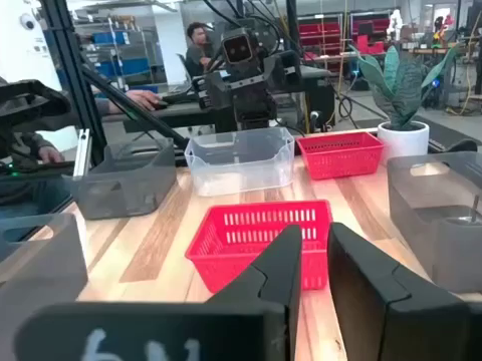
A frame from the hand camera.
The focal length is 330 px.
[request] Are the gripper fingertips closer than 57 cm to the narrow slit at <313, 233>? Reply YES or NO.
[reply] YES.
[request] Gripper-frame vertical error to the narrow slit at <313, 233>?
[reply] Down: 15.2 cm.
